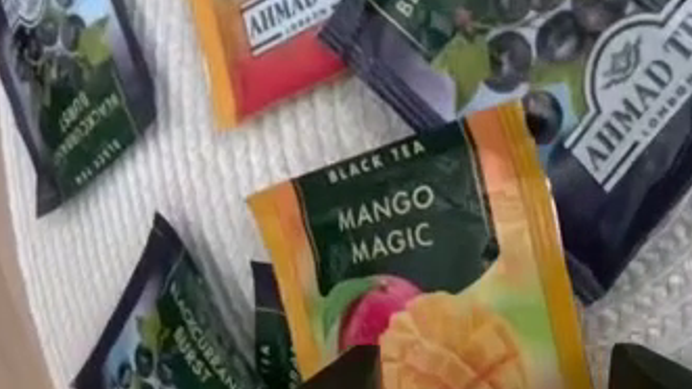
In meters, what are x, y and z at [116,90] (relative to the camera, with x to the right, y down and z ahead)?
(-0.062, -0.028, 0.198)

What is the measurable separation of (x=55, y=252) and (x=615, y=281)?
0.601ft

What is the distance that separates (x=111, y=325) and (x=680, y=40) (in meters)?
0.170

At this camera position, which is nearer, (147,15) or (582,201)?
(582,201)

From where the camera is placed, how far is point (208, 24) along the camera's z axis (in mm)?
172

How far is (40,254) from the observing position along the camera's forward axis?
235 mm

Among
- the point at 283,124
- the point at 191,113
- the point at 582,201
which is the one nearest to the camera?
the point at 582,201

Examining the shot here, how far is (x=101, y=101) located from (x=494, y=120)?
0.128m

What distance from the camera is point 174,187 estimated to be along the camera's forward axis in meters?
0.188

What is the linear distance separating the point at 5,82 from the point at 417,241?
17.1 centimetres

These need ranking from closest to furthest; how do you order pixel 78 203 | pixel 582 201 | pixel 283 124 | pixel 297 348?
pixel 582 201
pixel 297 348
pixel 283 124
pixel 78 203

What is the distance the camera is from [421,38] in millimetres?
130

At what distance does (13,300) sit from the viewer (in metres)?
0.251

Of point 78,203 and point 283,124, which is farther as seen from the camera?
point 78,203

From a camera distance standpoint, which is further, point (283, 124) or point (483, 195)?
point (283, 124)

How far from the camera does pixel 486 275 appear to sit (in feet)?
0.376

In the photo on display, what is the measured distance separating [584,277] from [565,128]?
2.5 cm

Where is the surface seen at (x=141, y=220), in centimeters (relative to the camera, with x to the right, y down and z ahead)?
(-5.6, 0.8, 19.9)

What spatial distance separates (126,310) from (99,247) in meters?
0.024

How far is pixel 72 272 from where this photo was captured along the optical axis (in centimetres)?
22.4

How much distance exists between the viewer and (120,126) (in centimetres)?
19.7

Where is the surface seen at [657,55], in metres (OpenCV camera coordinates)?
(0.049, -0.022, 0.102)

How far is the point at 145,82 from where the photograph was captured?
0.623 feet
